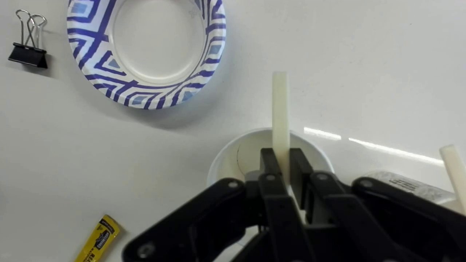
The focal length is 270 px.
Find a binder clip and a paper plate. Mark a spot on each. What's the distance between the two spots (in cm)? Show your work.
Binder clip: pixel (28, 55), depth ≈ 28.2 cm
Paper plate: pixel (147, 43), depth ≈ 28.2 cm
Gap across the image ≈ 12.7 cm
Depth gap = 28.2 − 28.2 = 0.0 cm
Total distance = √(gap across the image² + depth gap²) = √(12.7² + 0.0²) = 12.7 cm
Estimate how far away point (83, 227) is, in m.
0.32
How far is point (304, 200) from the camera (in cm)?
13.7
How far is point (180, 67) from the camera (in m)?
0.28
